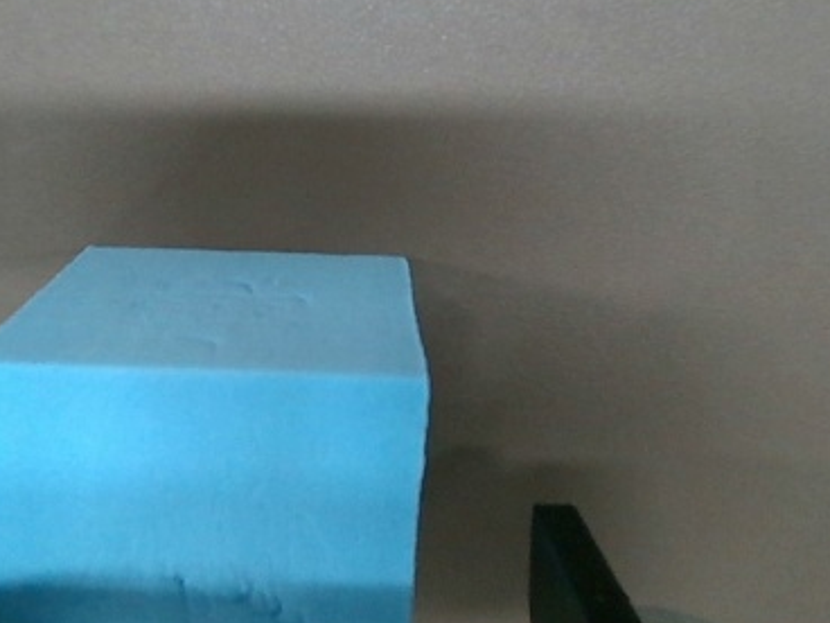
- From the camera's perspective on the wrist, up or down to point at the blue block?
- Up.
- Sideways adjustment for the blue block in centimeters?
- Left by 0.6 cm.
